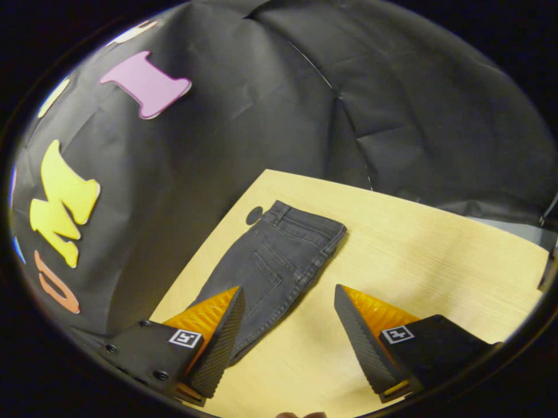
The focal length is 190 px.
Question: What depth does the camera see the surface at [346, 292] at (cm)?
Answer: Close to 11.5 cm.

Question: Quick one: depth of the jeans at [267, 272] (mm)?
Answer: Approximately 266 mm.

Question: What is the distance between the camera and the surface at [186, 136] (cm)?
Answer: Its depth is about 40.9 cm.

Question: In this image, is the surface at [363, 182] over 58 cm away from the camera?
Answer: yes

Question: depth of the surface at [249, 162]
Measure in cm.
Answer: It's 54.1 cm away.

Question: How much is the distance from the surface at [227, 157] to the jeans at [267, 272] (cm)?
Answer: Somewhere around 38.3 cm.

